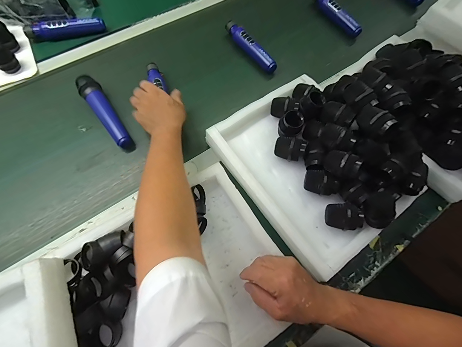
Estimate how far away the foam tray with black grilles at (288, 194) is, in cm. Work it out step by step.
Opposite edges: (251, 102), (364, 247)
Physical size across the view ≈ 35.5 cm
Apparent size = √((364 − 251)² + (247 − 102)²) = 184 px
Focal length ≈ 240 px
Depth = focal length × physical size ÷ apparent size = 240 × 35.5 ÷ 184 = 46.3 cm
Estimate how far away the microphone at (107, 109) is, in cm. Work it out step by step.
Opposite edges: (79, 76), (134, 149)
Physical size across the view ≈ 20.7 cm
Apparent size = √((134 − 79)² + (149 − 76)²) = 91 px
Depth = focal length × physical size ÷ apparent size = 240 × 20.7 ÷ 91 = 54.6 cm
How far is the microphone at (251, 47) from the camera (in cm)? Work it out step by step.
Opposite edges: (227, 23), (274, 71)
Physical size across the view ≈ 18.1 cm
Apparent size = √((274 − 227)² + (71 − 23)²) = 67 px
Depth = focal length × physical size ÷ apparent size = 240 × 18.1 ÷ 67 = 64.8 cm
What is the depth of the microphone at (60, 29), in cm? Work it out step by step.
Opposite edges: (24, 33), (105, 25)
Physical size across the view ≈ 21.5 cm
Apparent size = √((105 − 24)² + (33 − 25)²) = 81 px
Depth = focal length × physical size ÷ apparent size = 240 × 21.5 ÷ 81 = 63.7 cm
